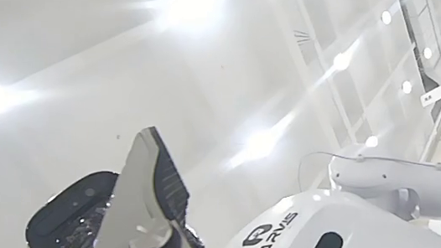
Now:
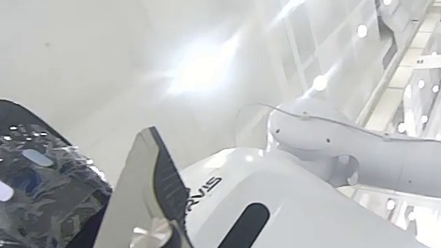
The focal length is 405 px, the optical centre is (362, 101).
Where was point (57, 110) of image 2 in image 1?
hidden
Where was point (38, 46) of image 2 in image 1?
[111, 136]
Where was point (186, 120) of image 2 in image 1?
[248, 191]
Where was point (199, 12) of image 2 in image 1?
[250, 88]
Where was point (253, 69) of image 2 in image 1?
[306, 136]
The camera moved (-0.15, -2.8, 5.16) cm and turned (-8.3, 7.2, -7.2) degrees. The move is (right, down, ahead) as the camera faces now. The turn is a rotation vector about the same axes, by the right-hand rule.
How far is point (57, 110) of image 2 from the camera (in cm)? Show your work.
Same point in image 1: hidden, so can't triangulate
Depth by eye ≈ 300.2 cm
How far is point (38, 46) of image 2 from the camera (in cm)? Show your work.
Same point in image 1: (111, 136)
Lens distortion: too large to triangulate
Depth by eye ≈ 281.6 cm
